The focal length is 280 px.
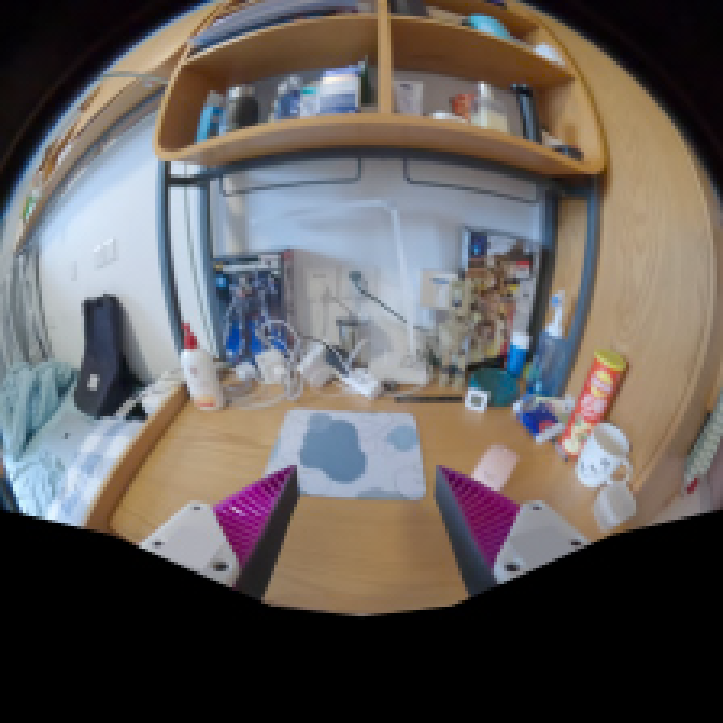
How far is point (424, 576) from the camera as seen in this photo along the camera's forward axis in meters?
0.275

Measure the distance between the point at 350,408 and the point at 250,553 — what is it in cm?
52.7

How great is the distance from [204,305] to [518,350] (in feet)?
2.838

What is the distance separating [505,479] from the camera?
1.271ft

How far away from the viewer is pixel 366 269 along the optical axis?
0.680 meters

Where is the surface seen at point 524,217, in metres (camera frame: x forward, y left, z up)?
(0.575, -0.423, 0.372)

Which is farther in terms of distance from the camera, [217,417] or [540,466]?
[217,417]

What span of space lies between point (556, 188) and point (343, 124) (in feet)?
1.560

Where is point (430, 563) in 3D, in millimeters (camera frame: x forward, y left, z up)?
(293, -91, -268)

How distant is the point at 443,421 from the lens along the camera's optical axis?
1.821 feet

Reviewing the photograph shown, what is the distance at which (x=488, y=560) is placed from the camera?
6.7 cm

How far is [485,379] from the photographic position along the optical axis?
63.3 cm

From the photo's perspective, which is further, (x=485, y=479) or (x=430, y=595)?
(x=485, y=479)

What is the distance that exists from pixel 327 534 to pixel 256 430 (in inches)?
10.64

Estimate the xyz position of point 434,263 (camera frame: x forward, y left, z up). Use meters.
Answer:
(0.660, -0.179, 0.243)

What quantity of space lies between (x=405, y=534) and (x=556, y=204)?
799 millimetres

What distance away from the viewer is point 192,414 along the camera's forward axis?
562 mm

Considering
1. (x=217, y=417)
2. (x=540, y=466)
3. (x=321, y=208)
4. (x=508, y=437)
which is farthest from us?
(x=321, y=208)

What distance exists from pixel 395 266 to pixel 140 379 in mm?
1093

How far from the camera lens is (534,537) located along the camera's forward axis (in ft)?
0.228

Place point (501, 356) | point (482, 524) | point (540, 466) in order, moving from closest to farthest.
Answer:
point (482, 524), point (540, 466), point (501, 356)

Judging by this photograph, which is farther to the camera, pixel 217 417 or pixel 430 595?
pixel 217 417

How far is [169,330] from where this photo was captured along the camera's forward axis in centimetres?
80.3
